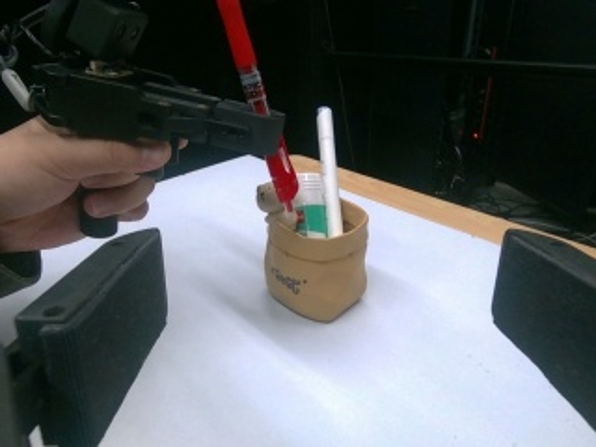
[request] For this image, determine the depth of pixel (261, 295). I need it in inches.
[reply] 13.8 inches
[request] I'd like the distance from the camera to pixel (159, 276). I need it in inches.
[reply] 3.7 inches
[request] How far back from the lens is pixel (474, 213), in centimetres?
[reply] 51.9 centimetres
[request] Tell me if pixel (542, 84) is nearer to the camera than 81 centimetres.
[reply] no
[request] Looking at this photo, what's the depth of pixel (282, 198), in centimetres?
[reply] 26.6 centimetres
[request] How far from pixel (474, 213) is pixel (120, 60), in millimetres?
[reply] 441 millimetres
